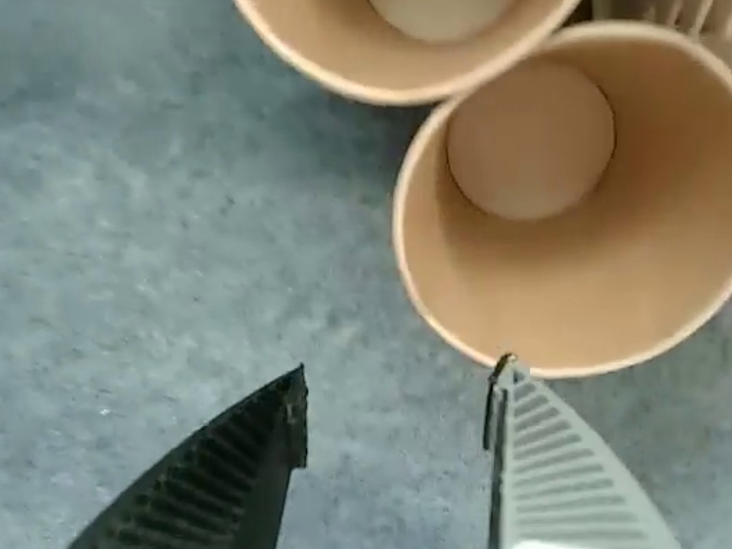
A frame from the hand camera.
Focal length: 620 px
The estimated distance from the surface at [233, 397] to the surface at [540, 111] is 15.0 cm.
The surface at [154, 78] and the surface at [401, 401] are 14.3 cm apart.
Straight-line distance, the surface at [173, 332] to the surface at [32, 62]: 10.1 cm.
